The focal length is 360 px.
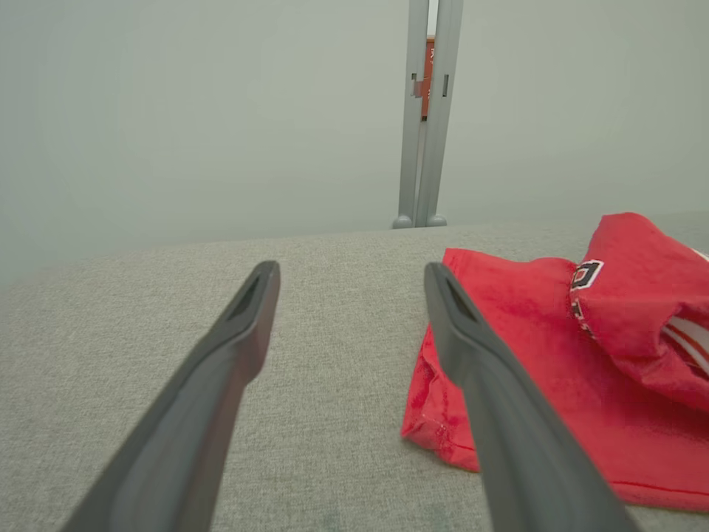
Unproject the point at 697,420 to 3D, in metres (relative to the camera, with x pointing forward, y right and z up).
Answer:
(0.195, 0.187, -0.084)

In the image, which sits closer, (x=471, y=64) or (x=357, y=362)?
(x=357, y=362)

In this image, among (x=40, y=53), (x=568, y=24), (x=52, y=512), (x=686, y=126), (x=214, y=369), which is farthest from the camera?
(x=686, y=126)

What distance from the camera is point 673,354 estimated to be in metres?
0.19

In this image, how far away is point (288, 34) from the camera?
53.6 cm

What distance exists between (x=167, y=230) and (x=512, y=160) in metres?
0.68

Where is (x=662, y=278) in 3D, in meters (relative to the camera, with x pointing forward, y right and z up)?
(0.231, 0.198, -0.008)

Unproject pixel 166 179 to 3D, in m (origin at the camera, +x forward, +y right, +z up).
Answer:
(0.633, -0.342, 0.157)

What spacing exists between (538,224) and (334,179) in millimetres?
373

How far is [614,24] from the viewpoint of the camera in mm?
571

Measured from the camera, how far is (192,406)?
6.2 centimetres

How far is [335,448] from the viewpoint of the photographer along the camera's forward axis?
19.3 centimetres

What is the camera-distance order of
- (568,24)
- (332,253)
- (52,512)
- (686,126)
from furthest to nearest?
(686,126) → (568,24) → (332,253) → (52,512)

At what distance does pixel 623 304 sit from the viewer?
0.20 m

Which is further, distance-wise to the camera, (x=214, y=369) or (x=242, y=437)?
(x=242, y=437)

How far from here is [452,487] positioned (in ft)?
0.58

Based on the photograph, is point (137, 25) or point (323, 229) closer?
point (137, 25)

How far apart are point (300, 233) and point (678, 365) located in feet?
2.03

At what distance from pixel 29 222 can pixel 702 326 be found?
92.5cm

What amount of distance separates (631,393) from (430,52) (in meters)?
0.56

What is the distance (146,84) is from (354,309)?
0.54 metres

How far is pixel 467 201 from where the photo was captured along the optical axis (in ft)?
2.38

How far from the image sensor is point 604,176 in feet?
2.38
